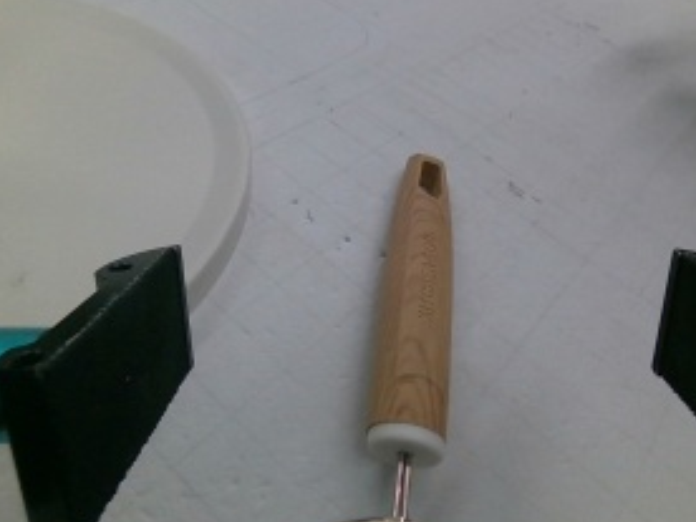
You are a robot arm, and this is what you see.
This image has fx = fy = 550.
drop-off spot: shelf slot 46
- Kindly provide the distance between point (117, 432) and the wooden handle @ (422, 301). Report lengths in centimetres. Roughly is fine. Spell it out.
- Ten centimetres.
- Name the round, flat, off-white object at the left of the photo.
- A plate or round board
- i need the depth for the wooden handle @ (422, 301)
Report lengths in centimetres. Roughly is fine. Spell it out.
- Sixteen centimetres.
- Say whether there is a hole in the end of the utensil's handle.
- Yes, there is.
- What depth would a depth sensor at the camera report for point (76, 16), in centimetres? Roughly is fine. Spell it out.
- Twenty-four centimetres.
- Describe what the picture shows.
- A utensil with a wood-look handle and a white collar lies on a scuffed white surface between two black gripper fingers, with a round off-white object at the left.
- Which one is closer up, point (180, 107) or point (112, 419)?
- Point (112, 419).
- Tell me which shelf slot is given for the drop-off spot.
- The drop-off spot is shelf slot 46.
